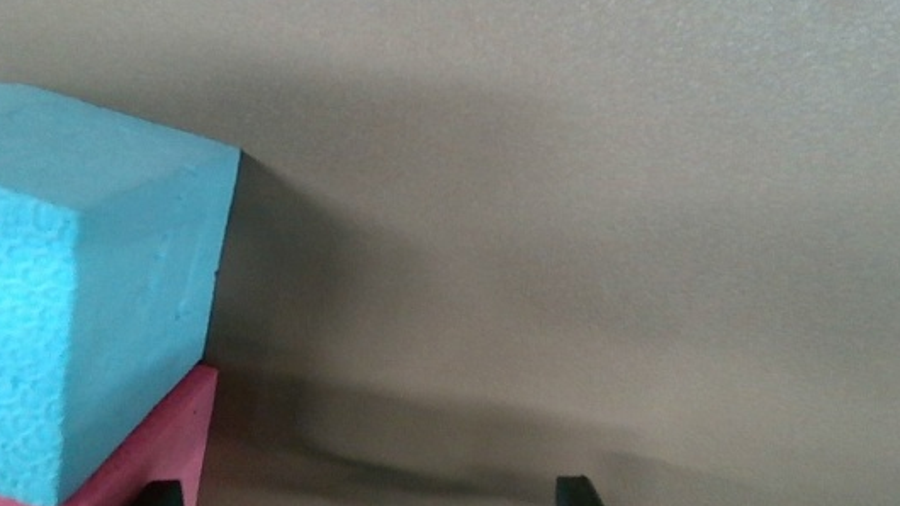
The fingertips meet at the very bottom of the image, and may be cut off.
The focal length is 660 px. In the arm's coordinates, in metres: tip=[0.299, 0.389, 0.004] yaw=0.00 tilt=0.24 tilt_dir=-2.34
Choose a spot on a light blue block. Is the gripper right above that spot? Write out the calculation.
Light blue block: at (28, 274)
Spot straight below the gripper: (380, 464)
Gap right in the picture ≈ -0.041 m
Gap up in the picture ≈ 0.072 m
Picture right, in the arm's axes = (cos(yaw), sin(yaw)) = (cos(0.00), sin(0.00)) = (1.000, 0.000)
Picture up, in the arm's axes = (-sin(yaw), cos(yaw)) = (0.000, 1.000)
Move = gap right · picture right + gap up · picture up = -0.041 · (1.000, 0.000) + 0.072 · (0.000, 1.000) = (-0.041, 0.072) m
New position = tip + move = (0.299, 0.389) + (-0.041, 0.072) = (0.258, 0.461) m
Distance to move = √((-0.041)² + 0.072²) = 0.083 m
Lined up (within 0.02 m)? 0.083 ≥ 0.02, so no
